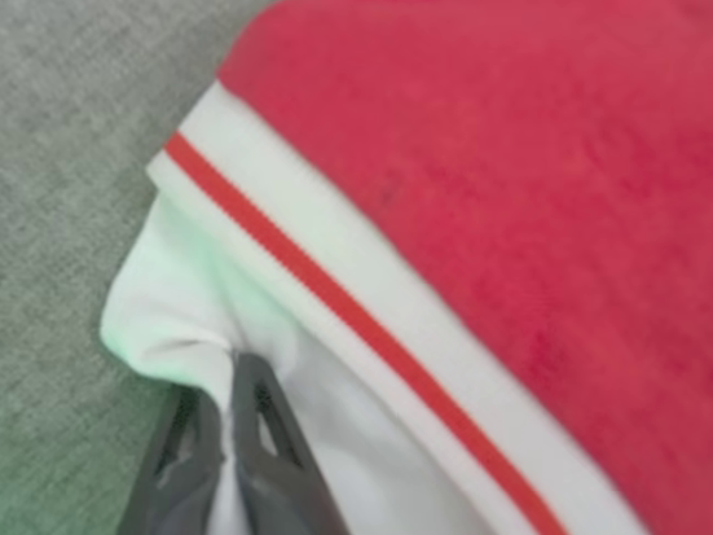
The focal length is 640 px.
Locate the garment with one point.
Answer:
(699, 152)

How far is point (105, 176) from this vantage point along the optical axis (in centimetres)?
10.0

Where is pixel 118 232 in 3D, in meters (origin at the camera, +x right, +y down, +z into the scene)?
(-0.039, -0.006, 0.099)

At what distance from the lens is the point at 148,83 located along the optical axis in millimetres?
107

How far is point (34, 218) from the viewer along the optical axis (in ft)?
0.314

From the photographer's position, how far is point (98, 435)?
0.092 meters

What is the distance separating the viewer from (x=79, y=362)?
3.68 inches

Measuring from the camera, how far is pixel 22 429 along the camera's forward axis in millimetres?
88

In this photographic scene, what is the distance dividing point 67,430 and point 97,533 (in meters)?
0.016

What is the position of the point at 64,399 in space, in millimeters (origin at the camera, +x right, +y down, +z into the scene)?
(-45, 21, 91)

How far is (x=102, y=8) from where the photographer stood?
107mm

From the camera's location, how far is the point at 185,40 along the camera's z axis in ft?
0.363
